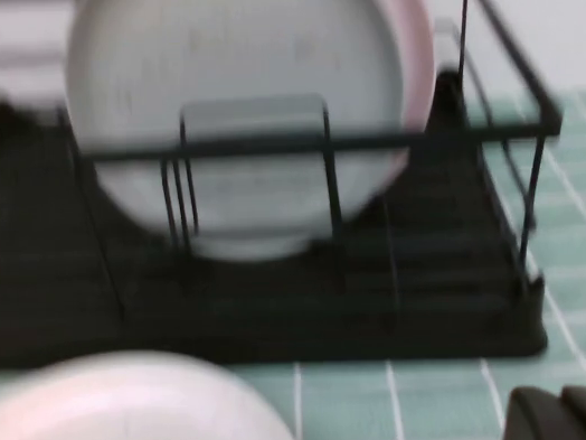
Depth check: is pixel column 497, row 85 in front of pixel column 196, row 269 from the camera's point of view? Return a boolean.
False
How far into the scene is pixel column 389, row 10, counting from the camera?
37.1 centimetres
Where along the depth axis is pixel column 40, row 284, counting from the camera?
39.6 centimetres
Need depth of pixel column 273, row 404 from the camera.
32.4 centimetres
